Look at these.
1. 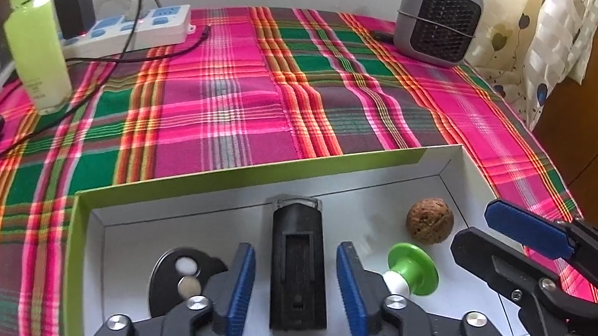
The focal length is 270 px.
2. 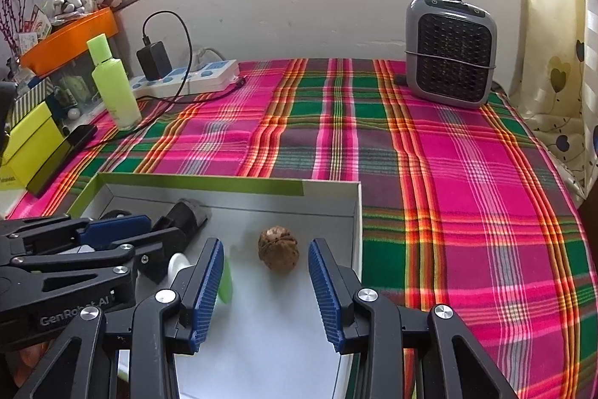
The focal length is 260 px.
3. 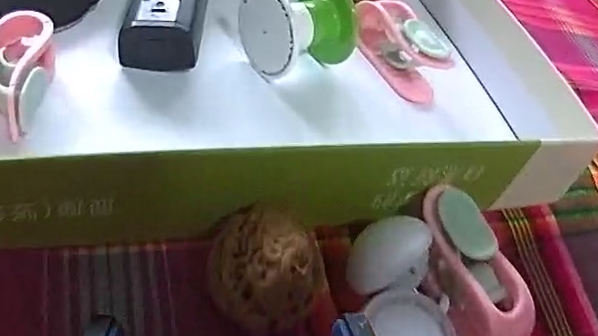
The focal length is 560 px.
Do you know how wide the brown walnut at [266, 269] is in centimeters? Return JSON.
{"estimate_cm": 2.8}
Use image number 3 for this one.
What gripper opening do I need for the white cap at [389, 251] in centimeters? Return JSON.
{"estimate_cm": 2.2}
